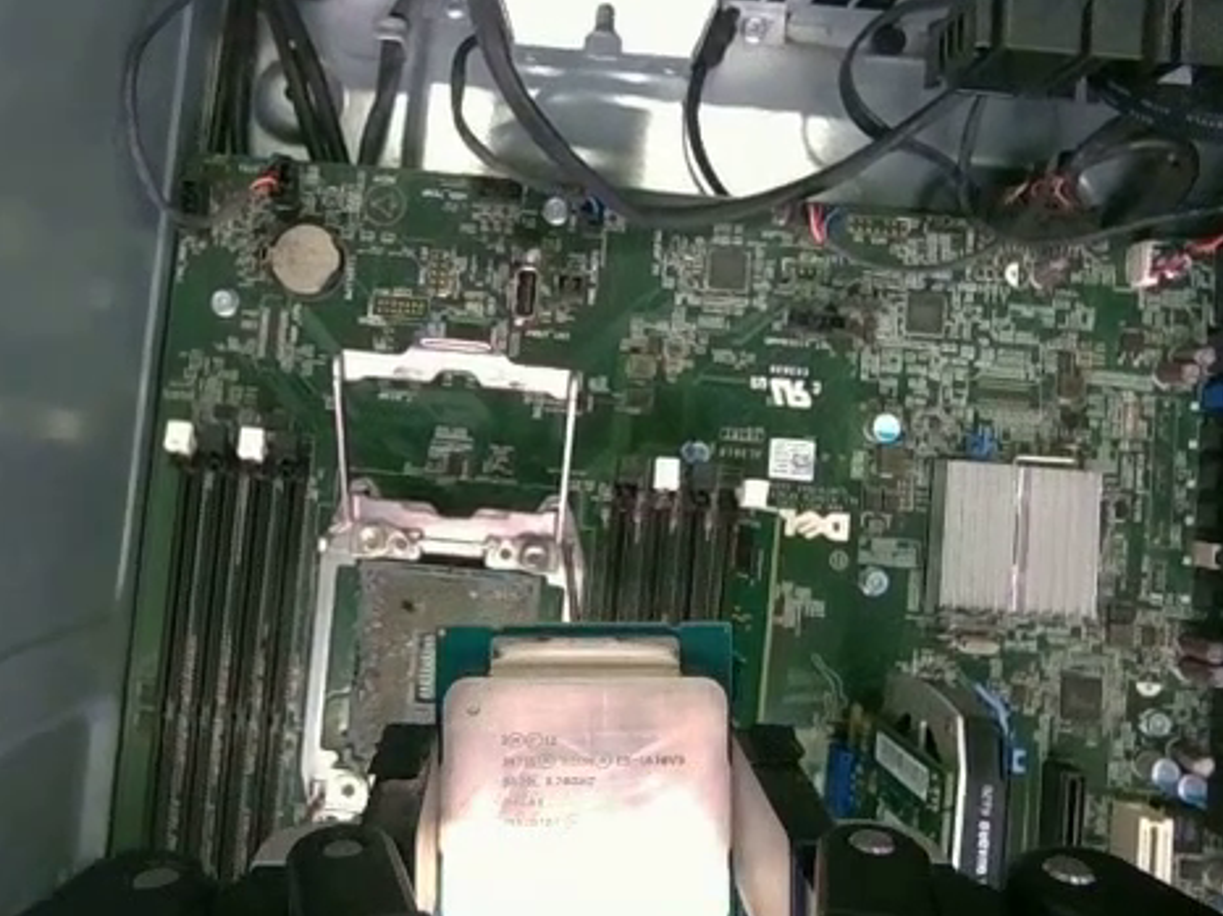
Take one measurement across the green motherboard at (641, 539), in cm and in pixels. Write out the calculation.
Physical size: about 30.4 cm
Edge pixels: (147, 512), (1201, 570)
Apparent size = sqrt((1201 - 147)^2 + (570 - 512)^2) = 1056 px
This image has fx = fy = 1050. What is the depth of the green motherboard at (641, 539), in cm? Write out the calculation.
Distance = focal length * physical size / apparent size = 1050 * 30.4 / 1056 = 30.2 cm
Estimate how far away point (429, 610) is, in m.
0.295
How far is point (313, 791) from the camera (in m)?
0.293
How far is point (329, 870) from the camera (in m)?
0.103
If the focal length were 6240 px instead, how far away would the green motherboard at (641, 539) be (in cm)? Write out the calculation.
Distance = focal length * physical size / apparent size = 6240 * 30.4 / 1056 = 179.6 cm
